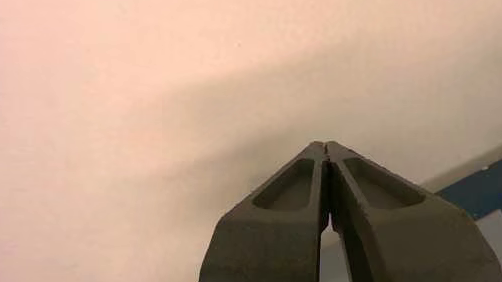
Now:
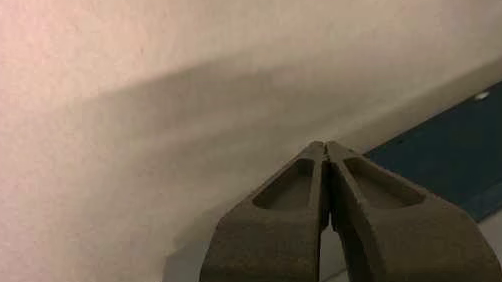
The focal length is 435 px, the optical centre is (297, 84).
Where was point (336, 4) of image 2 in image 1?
[389, 112]
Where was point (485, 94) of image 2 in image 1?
[487, 167]
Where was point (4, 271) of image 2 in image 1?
[192, 270]
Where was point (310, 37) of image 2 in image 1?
[375, 131]
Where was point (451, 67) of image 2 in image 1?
[463, 151]
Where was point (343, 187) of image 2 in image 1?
on the gripper
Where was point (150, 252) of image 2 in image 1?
hidden
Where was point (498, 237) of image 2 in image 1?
[489, 231]
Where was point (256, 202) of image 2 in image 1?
on the gripper
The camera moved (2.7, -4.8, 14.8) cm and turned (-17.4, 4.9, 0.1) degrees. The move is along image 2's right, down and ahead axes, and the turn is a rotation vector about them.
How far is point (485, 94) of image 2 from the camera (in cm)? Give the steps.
Match in image 1: (487, 167)
Lens distortion: small
With the camera's turn undone = (487, 167) rotated by (17.4, -4.9, -0.1) degrees = (442, 33)
Parallax in y = 33 - 94 = -61 px
Pixels from centre = 33 - 84 = -51 px
Depth = (focal length * move down - pixels from centre * move ahead) / parallax = (435 * (-4.8) - (-51) * 14.8) / (-61) = (-2088 - (-754.8)) / (-61) = -1333.2 / (-61) = 21.9 cm
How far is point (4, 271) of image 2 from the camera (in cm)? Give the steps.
Match in image 1: (192, 270)
Lens distortion: small
With the camera's turn undone = (192, 270) rotated by (17.4, -4.9, -0.1) degrees = (161, 130)
Parallax in x = 161 - 4 = 157 px
Pixels from centre = 161 - 297 = -136 px
Depth = (focal length * move right - pixels from centre * move ahead) / parallax = (435 * 2.7 - (-136) * 14.8) / 157 = (1174.5 - (-2012.8)) / 157 = 3187.3 / 157 = 20.3 cm
